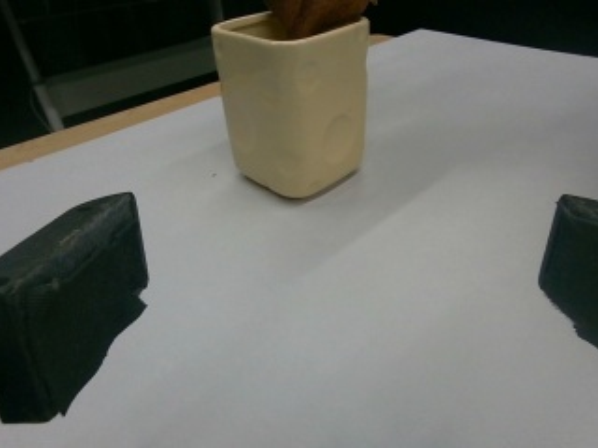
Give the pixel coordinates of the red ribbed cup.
I don't see the red ribbed cup anywhere in the frame.
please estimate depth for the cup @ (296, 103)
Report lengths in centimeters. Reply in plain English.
24.0 centimeters.
